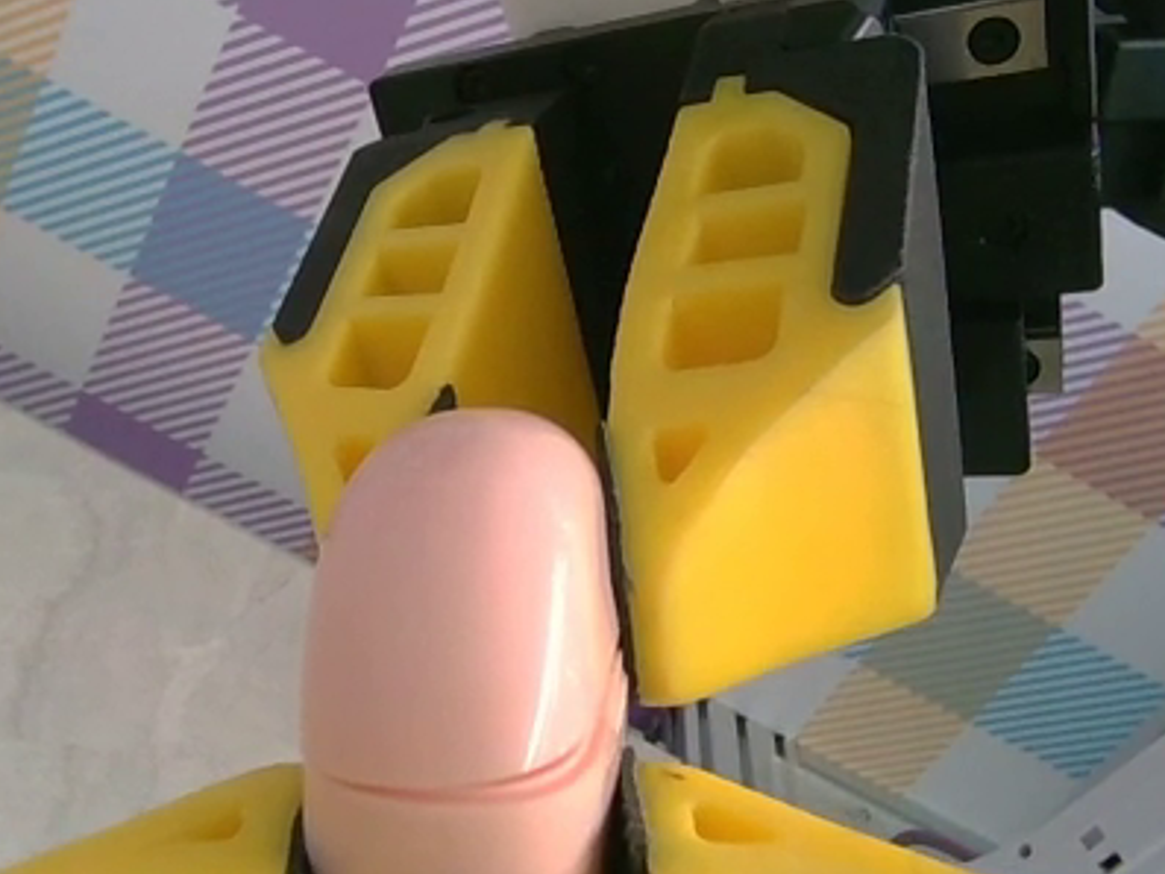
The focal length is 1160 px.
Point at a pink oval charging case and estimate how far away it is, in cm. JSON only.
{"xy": [465, 673], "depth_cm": 7.0}
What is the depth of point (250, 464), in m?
0.75
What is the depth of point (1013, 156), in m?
0.14
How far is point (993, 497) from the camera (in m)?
0.69
